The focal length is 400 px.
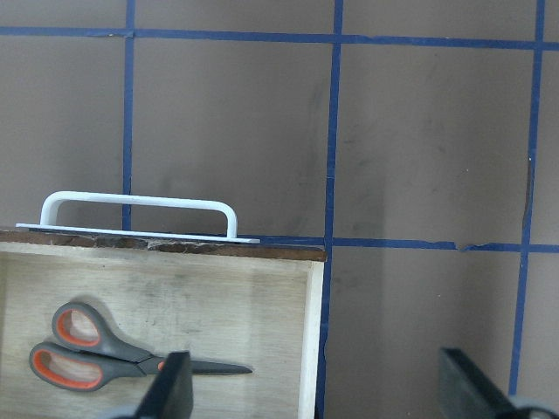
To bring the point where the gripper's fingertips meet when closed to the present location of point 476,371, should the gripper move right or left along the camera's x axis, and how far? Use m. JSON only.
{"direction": "right", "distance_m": 0.049}

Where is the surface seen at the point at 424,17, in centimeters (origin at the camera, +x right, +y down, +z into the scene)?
(16.5, -22.3, 47.2)

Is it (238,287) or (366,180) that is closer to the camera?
(238,287)

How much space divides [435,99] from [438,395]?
0.36 meters

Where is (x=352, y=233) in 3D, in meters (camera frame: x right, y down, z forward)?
(0.082, 0.032, 0.489)

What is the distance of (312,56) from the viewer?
1.560 ft

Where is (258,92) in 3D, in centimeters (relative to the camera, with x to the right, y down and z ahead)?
(-3.1, -13.6, 47.8)

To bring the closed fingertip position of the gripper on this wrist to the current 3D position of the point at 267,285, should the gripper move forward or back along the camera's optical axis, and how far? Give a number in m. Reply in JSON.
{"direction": "forward", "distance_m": 0.221}

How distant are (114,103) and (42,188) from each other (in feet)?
0.45

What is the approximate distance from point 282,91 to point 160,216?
0.688 feet

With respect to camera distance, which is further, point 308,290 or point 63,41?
point 63,41

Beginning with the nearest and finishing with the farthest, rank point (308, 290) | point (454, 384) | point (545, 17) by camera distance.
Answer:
1. point (454, 384)
2. point (308, 290)
3. point (545, 17)

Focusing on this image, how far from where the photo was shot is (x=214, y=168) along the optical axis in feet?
1.59

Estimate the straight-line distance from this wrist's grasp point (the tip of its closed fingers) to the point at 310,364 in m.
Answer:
0.23

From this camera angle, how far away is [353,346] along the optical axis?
0.50 metres

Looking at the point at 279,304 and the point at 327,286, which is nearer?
the point at 279,304

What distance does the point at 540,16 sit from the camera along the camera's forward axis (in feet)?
1.55

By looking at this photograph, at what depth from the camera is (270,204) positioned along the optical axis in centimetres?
48.7

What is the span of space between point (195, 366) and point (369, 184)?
0.28 m

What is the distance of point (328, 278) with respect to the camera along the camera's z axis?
1.617 ft

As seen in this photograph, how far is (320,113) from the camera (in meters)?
0.48

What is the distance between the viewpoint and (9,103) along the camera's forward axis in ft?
1.57

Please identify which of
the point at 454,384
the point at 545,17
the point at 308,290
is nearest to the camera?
the point at 454,384

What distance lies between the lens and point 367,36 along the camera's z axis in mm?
474

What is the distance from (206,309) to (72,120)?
0.29 m

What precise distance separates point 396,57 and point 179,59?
0.841 ft

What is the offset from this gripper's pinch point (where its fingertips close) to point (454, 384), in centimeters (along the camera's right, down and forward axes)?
(4.5, -0.2, -2.8)
